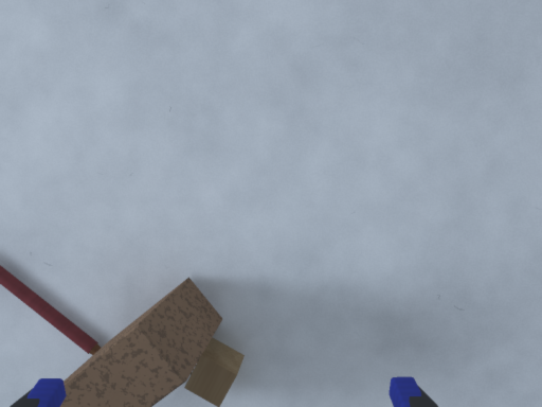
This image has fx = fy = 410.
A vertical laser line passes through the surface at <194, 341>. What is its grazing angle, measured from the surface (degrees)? approximately 0 degrees
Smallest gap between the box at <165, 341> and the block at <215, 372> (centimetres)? approximately 0.5 cm
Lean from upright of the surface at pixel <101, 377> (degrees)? approximately 90 degrees
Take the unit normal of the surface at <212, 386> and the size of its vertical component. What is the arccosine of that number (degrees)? approximately 0 degrees
